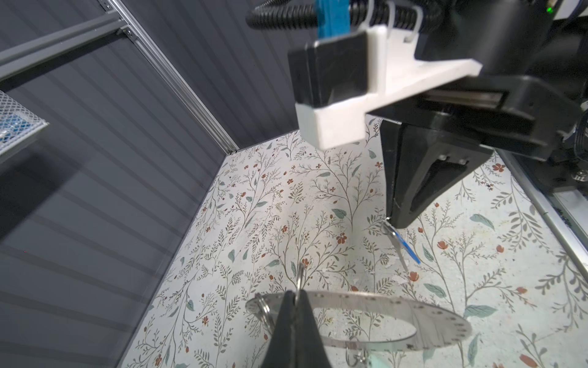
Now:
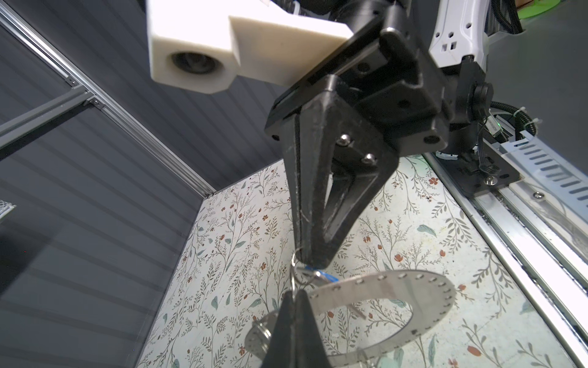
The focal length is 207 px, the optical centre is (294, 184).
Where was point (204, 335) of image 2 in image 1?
[219, 283]
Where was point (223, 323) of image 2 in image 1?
[238, 276]
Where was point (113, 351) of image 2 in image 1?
[133, 281]
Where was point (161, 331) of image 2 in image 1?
[177, 271]
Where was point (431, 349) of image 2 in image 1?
[472, 347]
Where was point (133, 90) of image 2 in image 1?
[168, 25]
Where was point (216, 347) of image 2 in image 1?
[230, 297]
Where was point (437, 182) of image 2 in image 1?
[504, 169]
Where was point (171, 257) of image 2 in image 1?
[191, 205]
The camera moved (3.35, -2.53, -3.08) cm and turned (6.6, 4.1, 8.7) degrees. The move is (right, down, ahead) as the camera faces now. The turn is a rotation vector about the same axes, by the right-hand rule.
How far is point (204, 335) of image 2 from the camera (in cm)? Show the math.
In image 1: (219, 283)
Lens distortion: small, but non-square pixels can throw off triangulation
Depth ≈ 41.8 cm
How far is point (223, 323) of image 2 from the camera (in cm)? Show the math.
In image 1: (238, 276)
Lens distortion: small, but non-square pixels can throw off triangulation
Depth ≈ 41.1 cm
